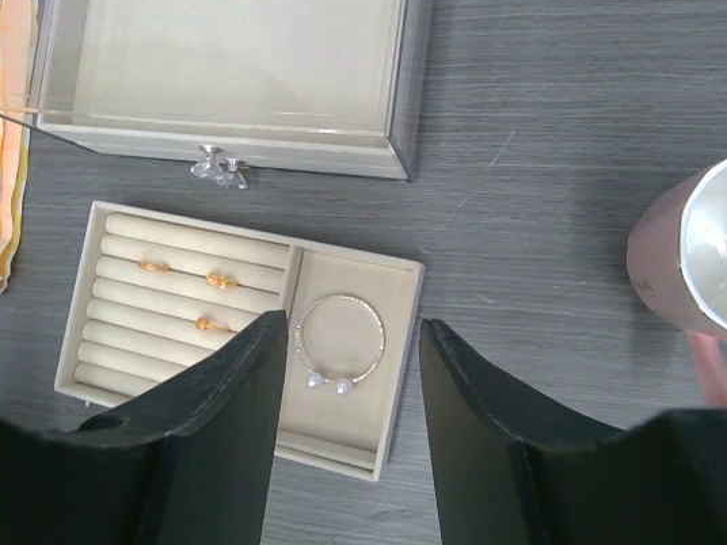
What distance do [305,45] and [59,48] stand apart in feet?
0.53

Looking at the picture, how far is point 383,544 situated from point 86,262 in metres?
0.27

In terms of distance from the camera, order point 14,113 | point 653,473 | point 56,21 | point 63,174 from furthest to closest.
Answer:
point 63,174 > point 56,21 > point 14,113 > point 653,473

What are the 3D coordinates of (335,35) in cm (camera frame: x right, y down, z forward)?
(-1.7, -14.1, 31.3)

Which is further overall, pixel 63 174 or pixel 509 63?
pixel 63 174

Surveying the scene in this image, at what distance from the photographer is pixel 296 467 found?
351mm

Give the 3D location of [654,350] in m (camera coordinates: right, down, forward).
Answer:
(0.171, 0.046, 0.312)

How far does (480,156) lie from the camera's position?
1.105 ft

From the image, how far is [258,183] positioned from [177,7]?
123mm

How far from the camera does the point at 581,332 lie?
32.1 cm

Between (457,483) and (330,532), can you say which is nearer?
(457,483)

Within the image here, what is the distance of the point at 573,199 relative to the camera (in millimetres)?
325

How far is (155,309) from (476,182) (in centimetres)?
22.9

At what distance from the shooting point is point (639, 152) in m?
0.32

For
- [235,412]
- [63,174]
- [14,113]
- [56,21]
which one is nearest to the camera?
[235,412]

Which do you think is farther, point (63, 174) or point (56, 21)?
point (63, 174)

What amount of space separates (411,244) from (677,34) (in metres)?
0.20

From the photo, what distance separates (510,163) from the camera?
1.093 ft

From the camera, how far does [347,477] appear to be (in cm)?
34.4

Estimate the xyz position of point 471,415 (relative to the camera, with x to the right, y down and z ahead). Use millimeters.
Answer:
(17, 22, 82)

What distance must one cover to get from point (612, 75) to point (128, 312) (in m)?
0.35

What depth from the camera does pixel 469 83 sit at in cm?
34.0

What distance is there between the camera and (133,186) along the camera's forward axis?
1.257ft
